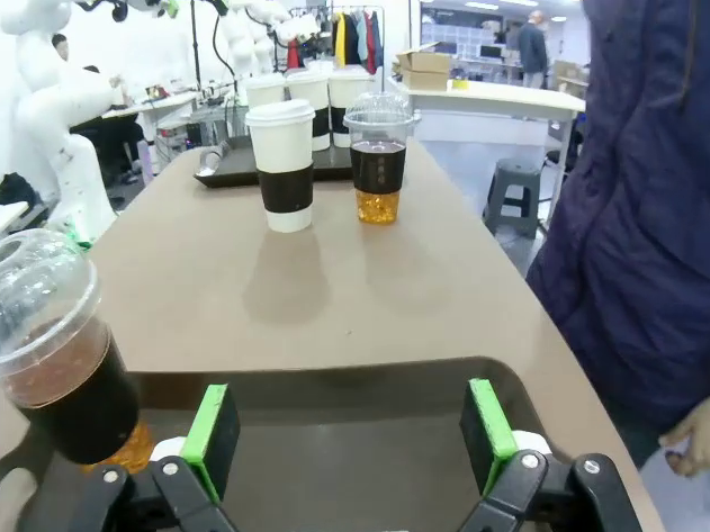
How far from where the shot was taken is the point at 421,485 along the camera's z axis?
0.782ft

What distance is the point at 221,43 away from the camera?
2.136 meters

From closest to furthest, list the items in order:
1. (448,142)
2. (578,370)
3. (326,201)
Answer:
(578,370)
(326,201)
(448,142)

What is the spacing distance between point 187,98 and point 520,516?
268.4 centimetres

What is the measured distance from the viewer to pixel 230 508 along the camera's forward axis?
222mm

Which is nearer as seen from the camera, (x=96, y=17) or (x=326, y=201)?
(x=326, y=201)

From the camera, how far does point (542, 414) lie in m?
0.284

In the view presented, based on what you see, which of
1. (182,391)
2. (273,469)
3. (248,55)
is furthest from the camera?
(248,55)

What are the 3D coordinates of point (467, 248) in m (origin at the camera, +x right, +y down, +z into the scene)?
(0.144, -0.023, 0.510)

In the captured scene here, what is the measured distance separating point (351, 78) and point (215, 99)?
2.061 m

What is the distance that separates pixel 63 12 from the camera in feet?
2.301

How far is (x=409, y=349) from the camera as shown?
35.6 cm

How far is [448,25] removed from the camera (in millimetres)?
4995

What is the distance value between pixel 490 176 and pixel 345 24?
2138 mm

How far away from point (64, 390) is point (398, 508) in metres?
0.205

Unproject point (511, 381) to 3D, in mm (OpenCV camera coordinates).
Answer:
(118, 87, 283)

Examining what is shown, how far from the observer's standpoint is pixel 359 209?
1.874 feet

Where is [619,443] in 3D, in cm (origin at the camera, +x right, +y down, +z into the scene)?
(20.7, 13.7, 24.9)

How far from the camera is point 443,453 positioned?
0.259 meters

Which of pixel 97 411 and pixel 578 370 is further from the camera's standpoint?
pixel 578 370

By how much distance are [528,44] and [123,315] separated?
6063 millimetres

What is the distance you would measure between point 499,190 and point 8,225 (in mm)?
2390

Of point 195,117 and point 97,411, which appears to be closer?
point 97,411
